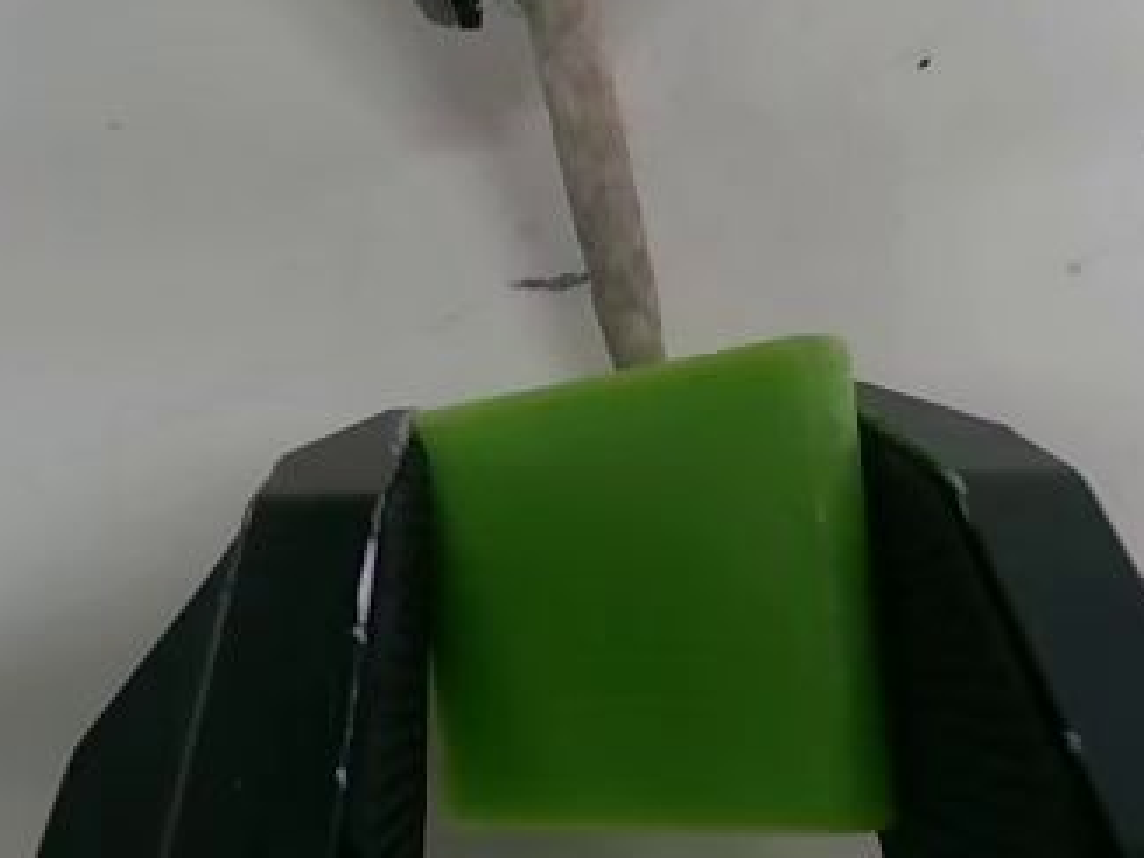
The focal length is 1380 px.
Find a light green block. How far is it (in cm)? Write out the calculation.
Position in the image: (655, 583)
Edges: (637, 373), (671, 827)
Size in the image = sqrt((671 - 637)**2 + (827 - 373)**2) = 455 px
Actual size ~ 2.8 cm
Depth = focal length * actual size / size in the image = 1380 * 2.8 / 455 = 8.5 cm
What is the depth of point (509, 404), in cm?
9.0
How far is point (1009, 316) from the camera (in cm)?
11.2
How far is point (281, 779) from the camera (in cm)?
6.3
